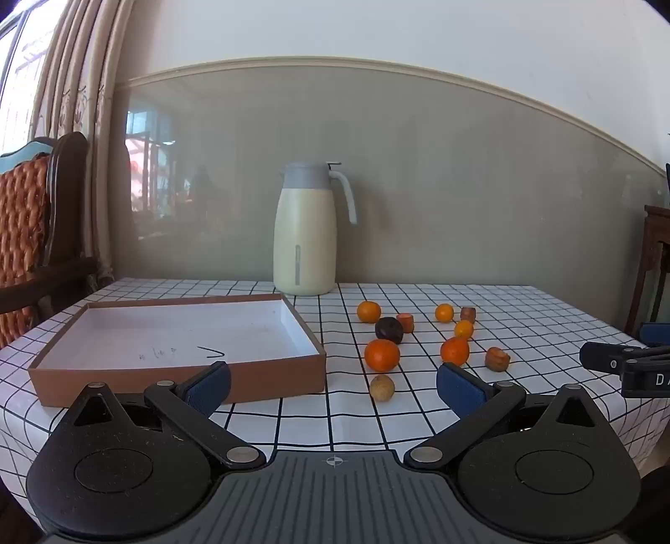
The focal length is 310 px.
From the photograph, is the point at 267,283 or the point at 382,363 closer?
the point at 382,363

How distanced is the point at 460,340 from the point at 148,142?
833 millimetres

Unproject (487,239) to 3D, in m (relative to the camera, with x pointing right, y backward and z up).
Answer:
(0.412, -0.773, 0.130)

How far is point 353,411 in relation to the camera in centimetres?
28.8

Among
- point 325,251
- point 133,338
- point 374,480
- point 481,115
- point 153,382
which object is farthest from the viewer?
point 481,115

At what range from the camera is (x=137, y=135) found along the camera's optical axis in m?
0.641

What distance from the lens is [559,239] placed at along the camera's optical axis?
30.97 inches

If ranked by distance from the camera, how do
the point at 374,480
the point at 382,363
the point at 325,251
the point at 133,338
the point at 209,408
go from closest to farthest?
1. the point at 374,480
2. the point at 209,408
3. the point at 382,363
4. the point at 133,338
5. the point at 325,251

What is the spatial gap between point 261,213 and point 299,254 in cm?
19.5

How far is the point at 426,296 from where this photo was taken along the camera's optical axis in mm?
667

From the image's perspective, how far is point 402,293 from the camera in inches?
26.75

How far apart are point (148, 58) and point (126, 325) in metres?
0.762

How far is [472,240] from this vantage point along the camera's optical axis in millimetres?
771

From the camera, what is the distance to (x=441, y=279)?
792mm

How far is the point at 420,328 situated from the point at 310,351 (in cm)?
22.0

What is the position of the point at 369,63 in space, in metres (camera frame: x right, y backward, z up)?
(0.086, -0.635, 0.562)

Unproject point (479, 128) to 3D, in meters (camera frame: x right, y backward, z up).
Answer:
(0.385, -0.692, 0.424)

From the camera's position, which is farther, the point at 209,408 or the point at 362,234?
the point at 362,234

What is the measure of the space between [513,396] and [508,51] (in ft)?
3.439

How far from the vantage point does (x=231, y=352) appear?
387 millimetres

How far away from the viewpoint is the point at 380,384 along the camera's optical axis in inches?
11.95

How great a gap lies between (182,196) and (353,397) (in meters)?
0.653

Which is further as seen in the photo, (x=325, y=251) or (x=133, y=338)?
(x=325, y=251)
